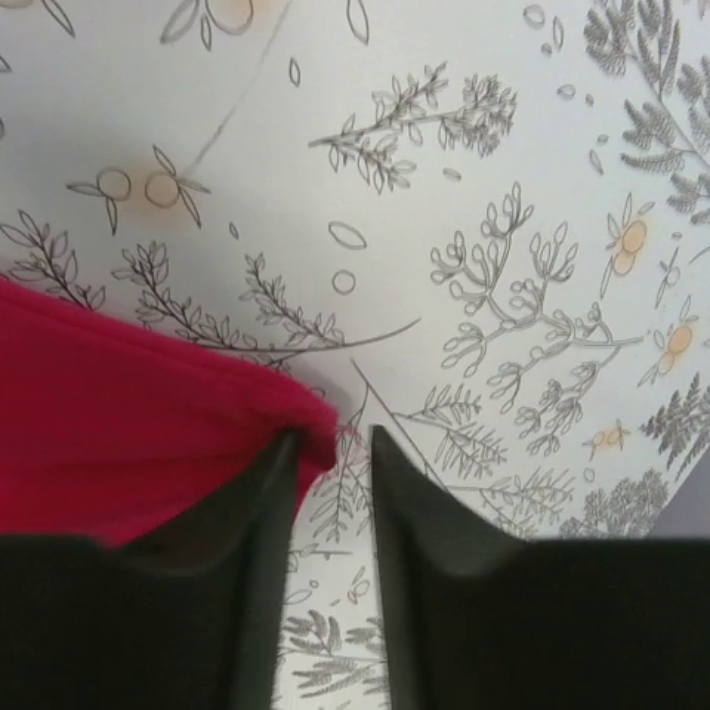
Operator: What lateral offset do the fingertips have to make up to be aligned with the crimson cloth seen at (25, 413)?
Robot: 6.2 cm left
